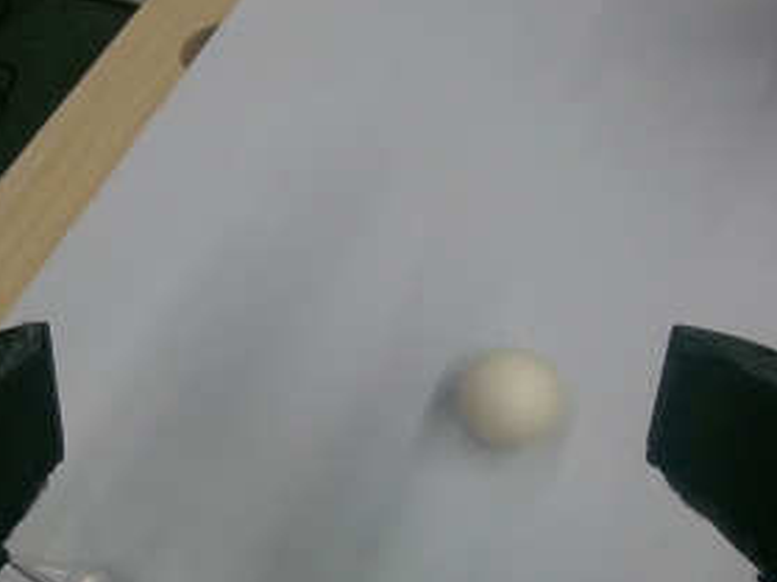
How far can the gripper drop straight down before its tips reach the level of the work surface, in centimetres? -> 16.8 cm
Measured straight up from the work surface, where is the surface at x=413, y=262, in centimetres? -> 0.0 cm
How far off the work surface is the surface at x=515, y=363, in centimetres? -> 3.8 cm
